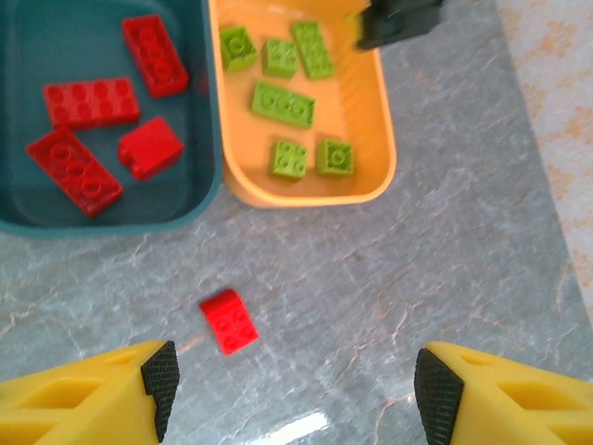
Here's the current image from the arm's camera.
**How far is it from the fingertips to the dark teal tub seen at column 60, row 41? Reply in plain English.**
Distance from the fingertips to the dark teal tub seen at column 60, row 41: 345 mm.

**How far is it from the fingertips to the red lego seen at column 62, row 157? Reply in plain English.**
Distance from the fingertips to the red lego seen at column 62, row 157: 264 mm.

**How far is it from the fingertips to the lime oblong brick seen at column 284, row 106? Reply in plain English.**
Distance from the fingertips to the lime oblong brick seen at column 284, row 106: 313 mm.

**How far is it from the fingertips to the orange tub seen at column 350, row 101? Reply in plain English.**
Distance from the fingertips to the orange tub seen at column 350, row 101: 347 mm.

